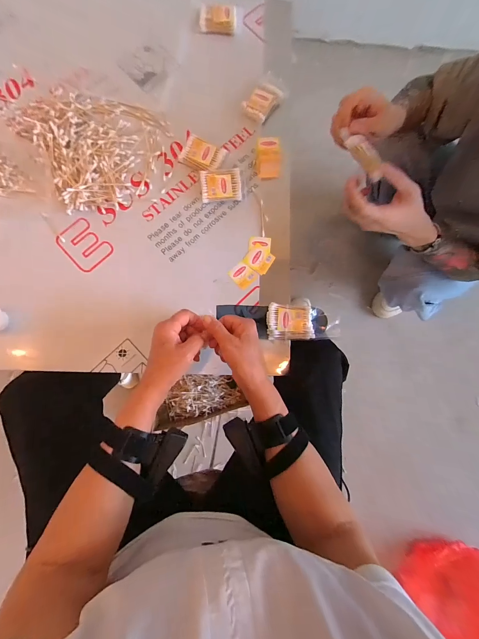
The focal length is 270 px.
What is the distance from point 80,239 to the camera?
1.611ft

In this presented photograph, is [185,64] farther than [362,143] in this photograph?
Yes

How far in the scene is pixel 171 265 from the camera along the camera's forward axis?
494 mm

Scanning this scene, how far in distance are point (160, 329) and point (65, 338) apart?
239 mm

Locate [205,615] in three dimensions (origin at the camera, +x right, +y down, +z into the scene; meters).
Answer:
(-0.024, 0.210, 0.191)

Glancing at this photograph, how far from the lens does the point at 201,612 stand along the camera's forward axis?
0.19m

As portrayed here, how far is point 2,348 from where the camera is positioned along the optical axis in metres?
0.47

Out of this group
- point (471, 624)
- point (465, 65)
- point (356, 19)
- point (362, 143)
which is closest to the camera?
point (362, 143)

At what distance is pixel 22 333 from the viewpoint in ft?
1.56

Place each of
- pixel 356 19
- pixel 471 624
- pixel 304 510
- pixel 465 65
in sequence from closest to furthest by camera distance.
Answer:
pixel 304 510 → pixel 465 65 → pixel 471 624 → pixel 356 19

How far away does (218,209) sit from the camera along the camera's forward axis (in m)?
0.51

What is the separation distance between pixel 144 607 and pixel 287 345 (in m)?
0.36

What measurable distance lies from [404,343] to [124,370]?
3.132 feet

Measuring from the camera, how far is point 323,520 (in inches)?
12.66

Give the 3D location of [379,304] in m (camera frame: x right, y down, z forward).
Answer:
(0.484, -0.050, 0.934)

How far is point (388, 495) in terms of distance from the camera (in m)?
1.01

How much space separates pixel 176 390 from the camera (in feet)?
2.86

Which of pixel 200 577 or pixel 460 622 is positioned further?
pixel 460 622

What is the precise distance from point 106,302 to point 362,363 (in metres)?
1.06

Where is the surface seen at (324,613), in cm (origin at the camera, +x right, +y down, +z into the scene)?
(6.5, 22.4, 20.5)

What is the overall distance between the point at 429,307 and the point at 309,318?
39.8 cm

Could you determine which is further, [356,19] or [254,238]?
[356,19]

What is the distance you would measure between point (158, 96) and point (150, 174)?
0.17 metres
